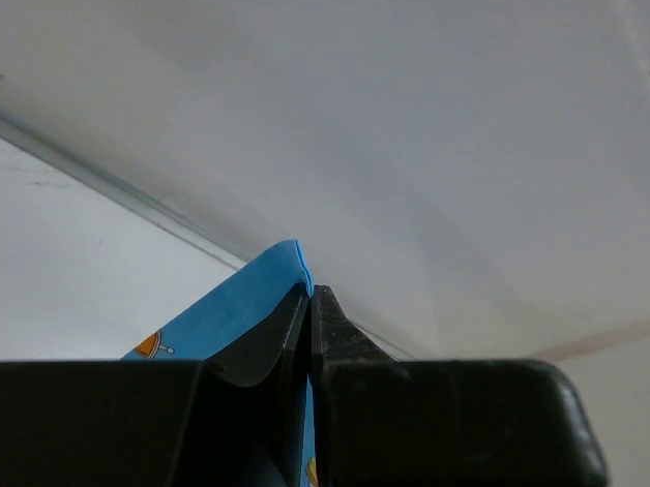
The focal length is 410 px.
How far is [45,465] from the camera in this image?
29mm

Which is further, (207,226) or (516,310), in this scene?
(516,310)

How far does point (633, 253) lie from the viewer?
1.933 ft

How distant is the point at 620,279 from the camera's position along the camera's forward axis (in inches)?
25.13

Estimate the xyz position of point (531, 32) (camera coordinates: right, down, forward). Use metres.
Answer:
(0.189, -0.193, 0.367)

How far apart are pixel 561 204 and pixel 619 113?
135 millimetres

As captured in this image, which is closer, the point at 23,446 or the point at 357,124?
the point at 23,446

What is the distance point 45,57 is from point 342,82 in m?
0.317

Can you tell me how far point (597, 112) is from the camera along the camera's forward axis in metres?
0.422

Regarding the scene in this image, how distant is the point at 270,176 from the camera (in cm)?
53.3

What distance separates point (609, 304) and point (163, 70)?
775 mm

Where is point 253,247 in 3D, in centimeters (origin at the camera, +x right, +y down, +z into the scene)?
(-11.6, 0.7, 65.5)

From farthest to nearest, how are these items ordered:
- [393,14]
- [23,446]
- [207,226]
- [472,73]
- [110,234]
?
[207,226] > [110,234] > [472,73] > [393,14] > [23,446]

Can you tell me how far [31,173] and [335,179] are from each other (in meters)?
0.364

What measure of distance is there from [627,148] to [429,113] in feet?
0.758

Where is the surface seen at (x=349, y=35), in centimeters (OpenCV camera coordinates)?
(2.3, -19.7, 38.4)

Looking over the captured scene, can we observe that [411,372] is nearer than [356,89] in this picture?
Yes

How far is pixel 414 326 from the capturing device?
815mm

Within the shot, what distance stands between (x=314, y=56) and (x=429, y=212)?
262 millimetres

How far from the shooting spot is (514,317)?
0.757 meters

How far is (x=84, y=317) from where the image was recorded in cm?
45.1

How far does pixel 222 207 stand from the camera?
0.589 meters

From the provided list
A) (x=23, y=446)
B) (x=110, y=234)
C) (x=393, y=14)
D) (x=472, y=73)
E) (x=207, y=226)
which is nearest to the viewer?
(x=23, y=446)
